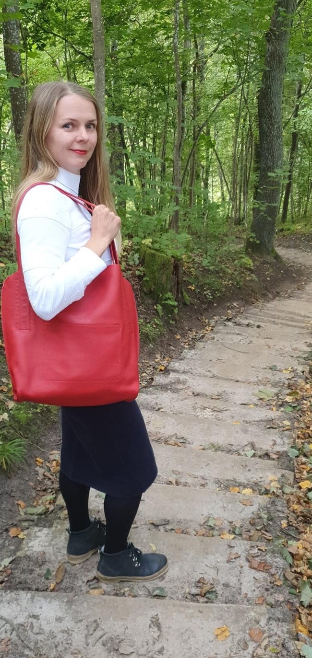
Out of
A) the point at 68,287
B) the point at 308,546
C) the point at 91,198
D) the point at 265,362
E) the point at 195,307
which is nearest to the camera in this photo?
the point at 68,287

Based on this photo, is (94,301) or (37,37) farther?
(37,37)

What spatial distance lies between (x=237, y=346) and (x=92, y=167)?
4413 mm

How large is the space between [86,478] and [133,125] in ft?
20.2

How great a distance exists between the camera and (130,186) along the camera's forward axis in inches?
243

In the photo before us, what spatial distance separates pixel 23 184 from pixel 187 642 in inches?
78.6

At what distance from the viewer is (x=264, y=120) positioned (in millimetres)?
10613

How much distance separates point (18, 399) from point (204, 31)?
723 centimetres

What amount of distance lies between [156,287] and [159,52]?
3963 mm

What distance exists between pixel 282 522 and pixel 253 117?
578 inches

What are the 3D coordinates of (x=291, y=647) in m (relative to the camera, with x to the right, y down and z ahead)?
(0.58, 1.37, 2.00)

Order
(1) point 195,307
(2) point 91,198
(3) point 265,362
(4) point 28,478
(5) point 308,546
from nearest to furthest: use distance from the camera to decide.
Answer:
(2) point 91,198
(5) point 308,546
(4) point 28,478
(3) point 265,362
(1) point 195,307

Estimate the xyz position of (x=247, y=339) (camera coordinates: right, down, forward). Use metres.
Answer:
(1.25, 0.15, 6.48)

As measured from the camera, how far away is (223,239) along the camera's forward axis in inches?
386

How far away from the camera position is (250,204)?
36.3ft

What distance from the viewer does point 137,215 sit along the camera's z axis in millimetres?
6285

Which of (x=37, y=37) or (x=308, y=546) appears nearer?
(x=308, y=546)

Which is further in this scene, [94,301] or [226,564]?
[226,564]

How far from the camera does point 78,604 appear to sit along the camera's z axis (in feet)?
7.12

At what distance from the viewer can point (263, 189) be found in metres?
10.9

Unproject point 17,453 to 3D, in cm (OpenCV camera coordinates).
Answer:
(-95, 85, 325)

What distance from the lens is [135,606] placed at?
2.16 meters

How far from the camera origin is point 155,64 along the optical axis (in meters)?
7.64
